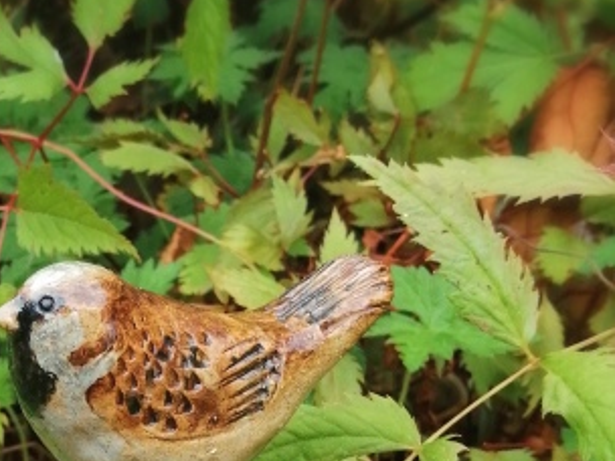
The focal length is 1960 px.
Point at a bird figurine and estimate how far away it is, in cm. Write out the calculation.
Pixel: (172, 369)
Opposite edges: (19, 397), (387, 304)
Apparent size = sqrt((387 - 19)**2 + (397 - 304)**2) = 380 px
True size ~ 9.4 cm
Distance = focal length * true size / apparent size = 1960 * 9.4 / 380 = 48.5 cm
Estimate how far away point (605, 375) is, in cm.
52.4
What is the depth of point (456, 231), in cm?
53.8
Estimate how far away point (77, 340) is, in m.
0.469
